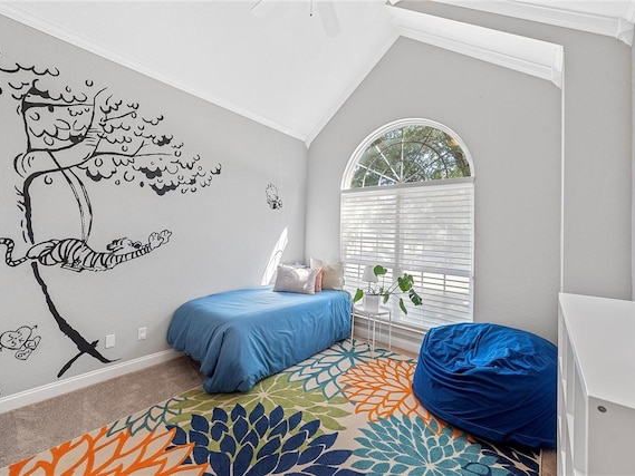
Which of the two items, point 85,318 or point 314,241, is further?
point 314,241

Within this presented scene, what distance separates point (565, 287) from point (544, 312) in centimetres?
68

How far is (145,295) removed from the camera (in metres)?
2.67

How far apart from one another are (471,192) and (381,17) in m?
2.06

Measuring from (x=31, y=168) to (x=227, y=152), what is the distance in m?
1.64

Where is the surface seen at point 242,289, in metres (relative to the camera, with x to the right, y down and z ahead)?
(-0.88, 0.61, 3.42)

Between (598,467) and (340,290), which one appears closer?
(598,467)

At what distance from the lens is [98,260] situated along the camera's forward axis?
7.89 ft

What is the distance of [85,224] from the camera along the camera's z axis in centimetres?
233

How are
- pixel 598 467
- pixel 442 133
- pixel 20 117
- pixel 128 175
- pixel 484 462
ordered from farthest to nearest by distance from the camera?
pixel 442 133 → pixel 128 175 → pixel 20 117 → pixel 484 462 → pixel 598 467

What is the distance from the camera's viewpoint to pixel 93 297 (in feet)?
7.81

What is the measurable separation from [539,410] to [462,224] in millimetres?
1670

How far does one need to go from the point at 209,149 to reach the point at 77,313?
1.89 m

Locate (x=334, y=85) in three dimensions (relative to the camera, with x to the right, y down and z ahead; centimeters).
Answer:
(21, -194, 367)

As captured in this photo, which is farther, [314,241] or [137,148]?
[314,241]

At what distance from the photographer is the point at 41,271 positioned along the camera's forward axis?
2148mm

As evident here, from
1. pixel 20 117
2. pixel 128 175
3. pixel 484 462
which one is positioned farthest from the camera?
pixel 128 175

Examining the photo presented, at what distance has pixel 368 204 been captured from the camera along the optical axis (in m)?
3.63

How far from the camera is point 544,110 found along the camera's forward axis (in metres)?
2.46

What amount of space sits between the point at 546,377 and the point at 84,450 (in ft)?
9.23

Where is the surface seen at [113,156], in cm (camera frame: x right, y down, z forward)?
(-173, -69, 246)

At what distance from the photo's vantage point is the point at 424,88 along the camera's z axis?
10.3 ft

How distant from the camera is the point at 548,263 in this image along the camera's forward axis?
8.01ft
